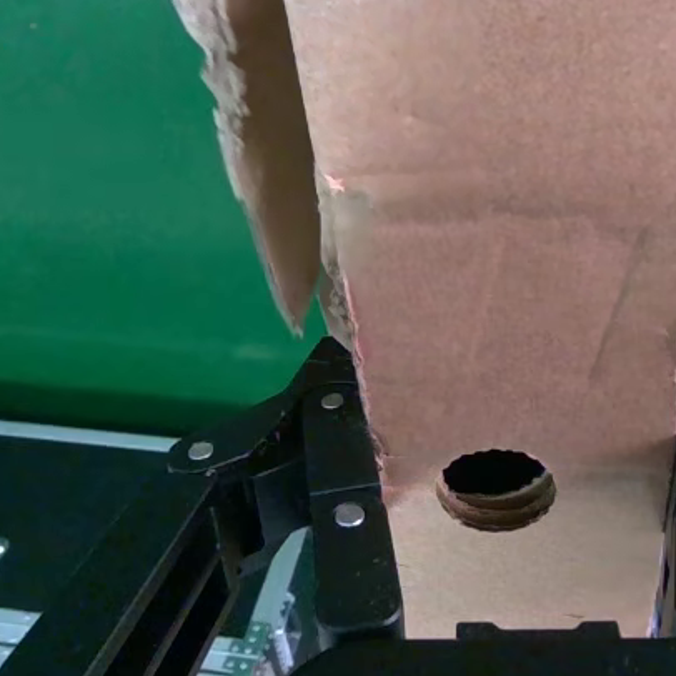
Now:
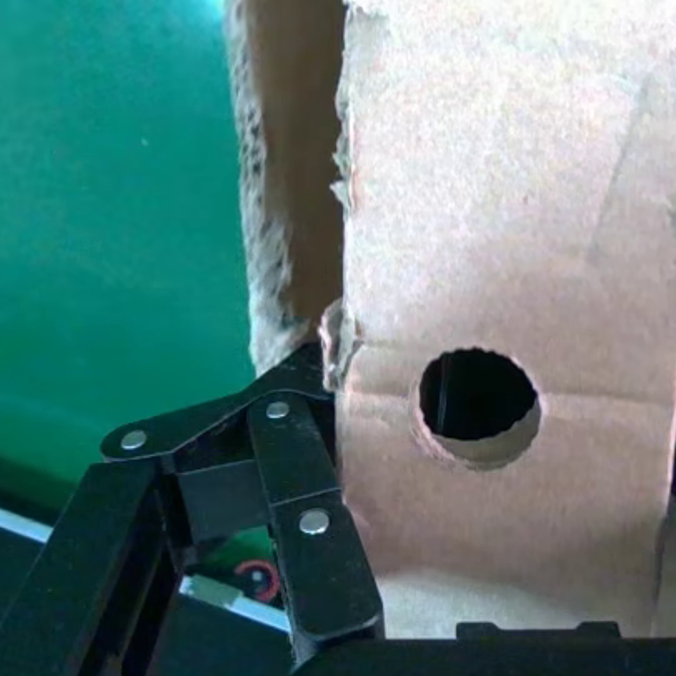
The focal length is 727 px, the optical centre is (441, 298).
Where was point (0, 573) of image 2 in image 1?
[8, 471]
